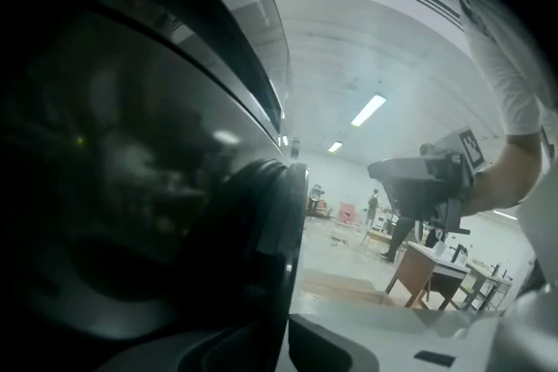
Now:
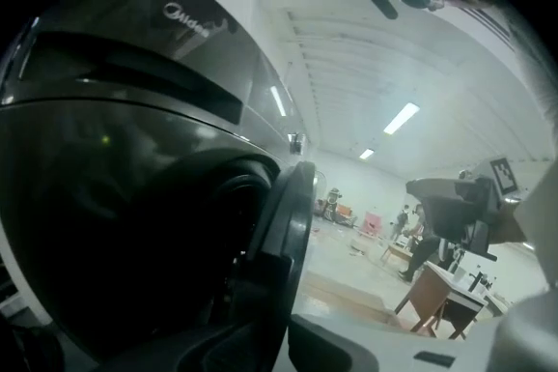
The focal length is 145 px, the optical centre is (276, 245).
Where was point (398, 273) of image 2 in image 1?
[379, 256]
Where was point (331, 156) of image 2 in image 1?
[301, 151]
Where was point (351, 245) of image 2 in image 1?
[332, 236]
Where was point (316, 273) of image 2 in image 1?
[305, 268]
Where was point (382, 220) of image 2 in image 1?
[356, 208]
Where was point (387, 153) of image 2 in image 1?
[355, 144]
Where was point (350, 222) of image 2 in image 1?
[327, 214]
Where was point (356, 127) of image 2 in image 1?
[324, 121]
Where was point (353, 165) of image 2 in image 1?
[323, 159]
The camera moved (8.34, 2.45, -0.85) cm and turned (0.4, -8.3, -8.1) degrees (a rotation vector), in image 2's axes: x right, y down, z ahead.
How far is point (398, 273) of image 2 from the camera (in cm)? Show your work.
Same point in image 1: (379, 256)
Lens distortion: too large to triangulate
Depth ≈ 262.3 cm
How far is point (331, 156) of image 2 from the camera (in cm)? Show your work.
Same point in image 1: (301, 151)
Lens distortion: too large to triangulate
Depth ≈ 505.6 cm
